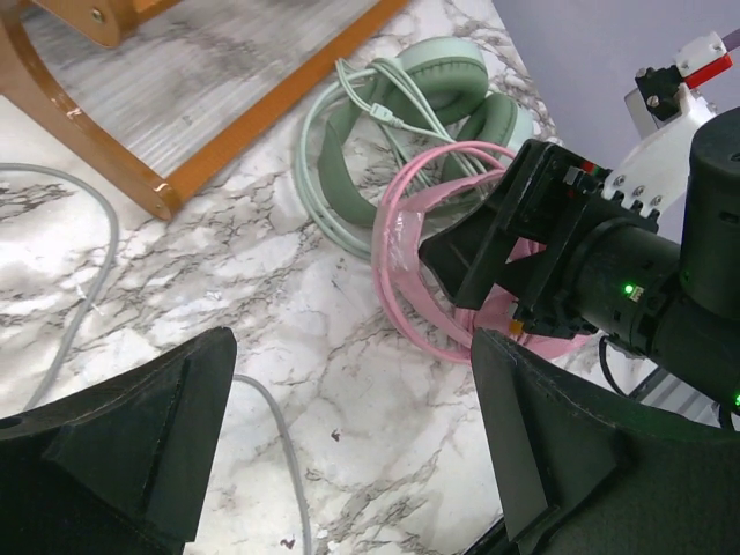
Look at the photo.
Prompt: From the camera, how far is point x=283, y=513? In cm, please.
Response: Depth: 31.8 cm.

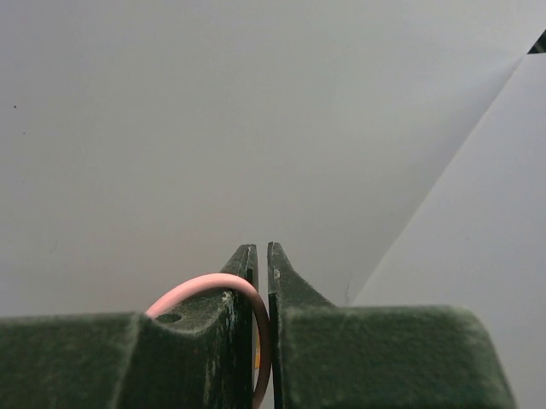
Prompt: From the camera, how far is point x=292, y=141? In cm, please.
Response: Depth: 49.3 cm.

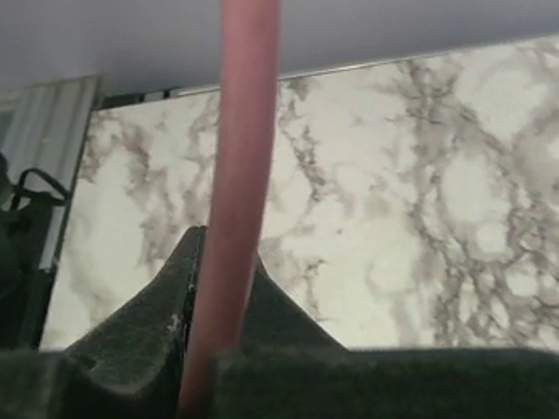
Prompt: From the camera, how far is point x=171, y=292? In cm, please.
Response: Depth: 10.0 cm.

